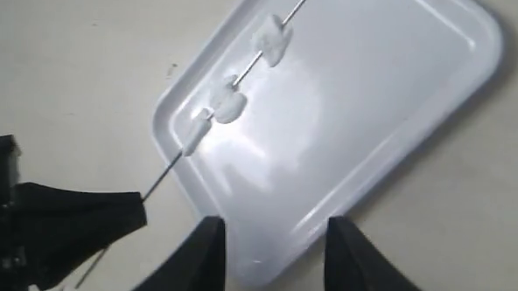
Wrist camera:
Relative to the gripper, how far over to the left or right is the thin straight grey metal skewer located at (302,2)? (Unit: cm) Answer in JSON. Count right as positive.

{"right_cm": 2.3}

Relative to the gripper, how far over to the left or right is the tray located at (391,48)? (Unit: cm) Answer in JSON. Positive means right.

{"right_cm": 8.1}

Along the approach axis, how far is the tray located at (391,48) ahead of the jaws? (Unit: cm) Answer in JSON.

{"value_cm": 19.8}

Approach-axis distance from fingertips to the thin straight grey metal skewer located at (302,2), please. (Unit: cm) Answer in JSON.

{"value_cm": 25.7}

